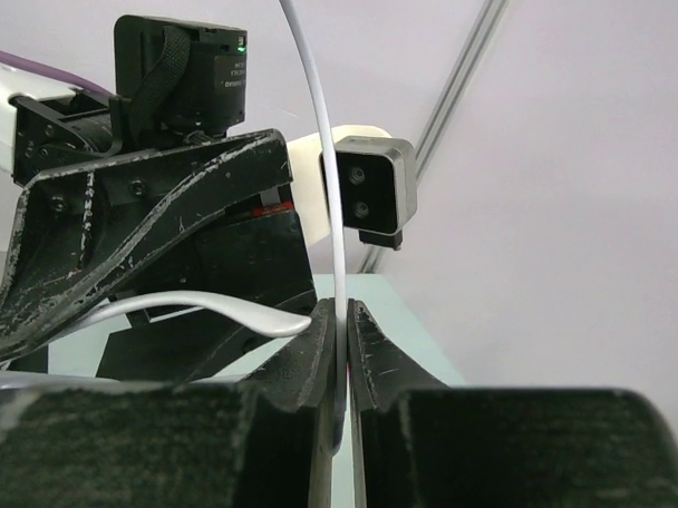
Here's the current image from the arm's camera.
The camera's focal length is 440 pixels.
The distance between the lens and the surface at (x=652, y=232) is 60.4 cm.
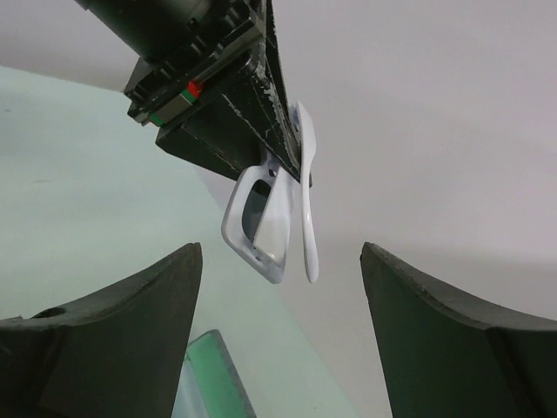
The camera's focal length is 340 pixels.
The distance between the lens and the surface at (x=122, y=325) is 7.7 cm.
